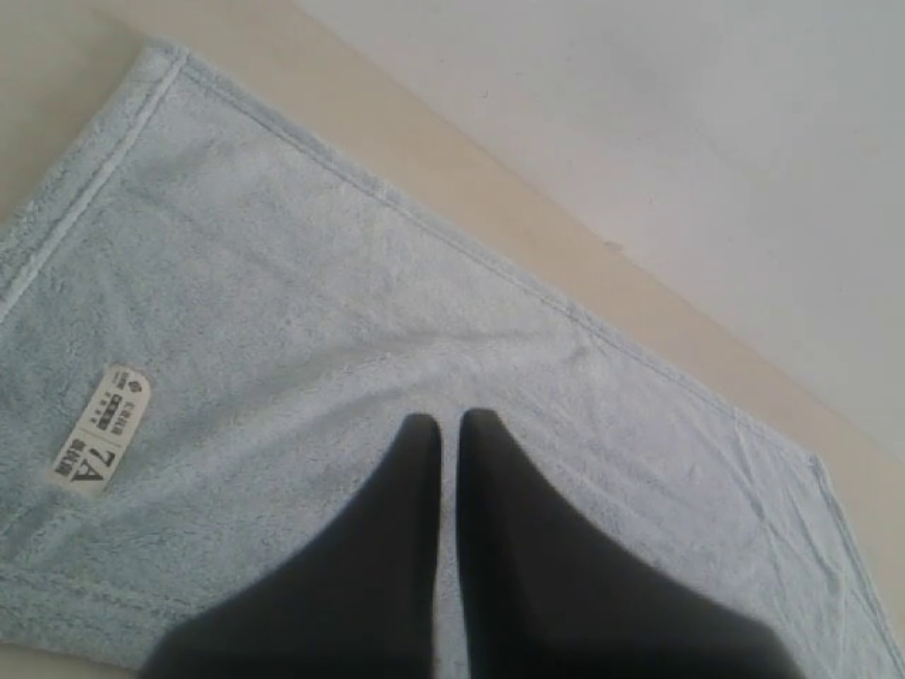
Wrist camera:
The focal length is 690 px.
camera range to the towel - 15 inches
the small white printed label camera depth - 11 inches
